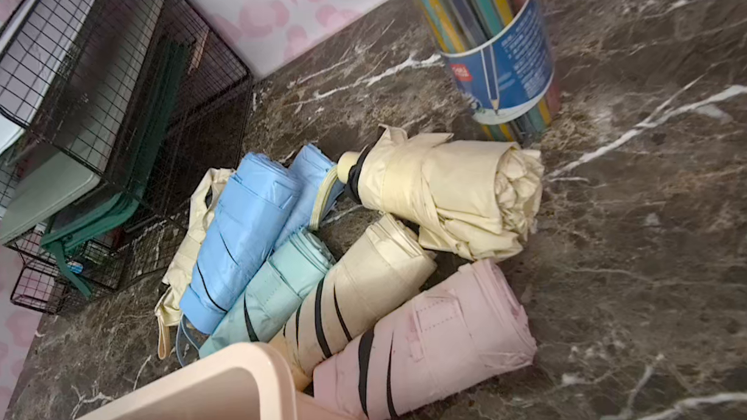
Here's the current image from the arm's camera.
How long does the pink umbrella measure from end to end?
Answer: 15.8 cm
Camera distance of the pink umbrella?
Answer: 25.4 cm
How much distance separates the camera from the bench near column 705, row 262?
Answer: 23.0 cm
